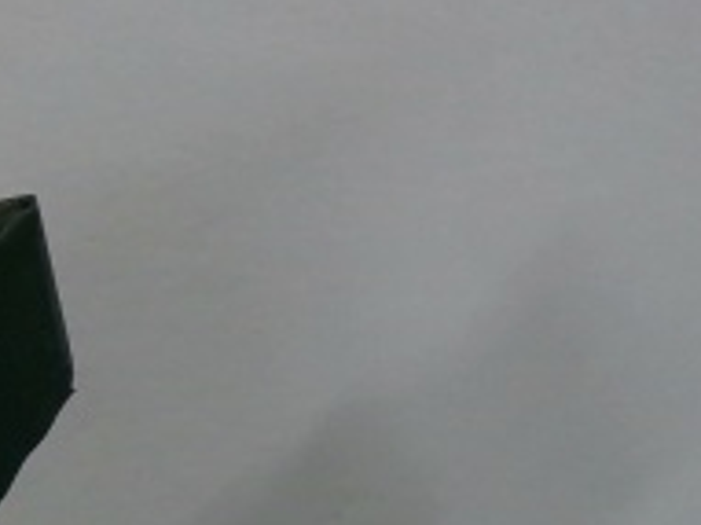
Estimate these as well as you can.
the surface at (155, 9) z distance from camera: 200 mm.
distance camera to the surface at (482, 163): 178 mm.
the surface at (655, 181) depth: 176 mm.
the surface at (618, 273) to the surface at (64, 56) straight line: 135 mm.
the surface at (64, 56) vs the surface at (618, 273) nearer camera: The surface at (618, 273).
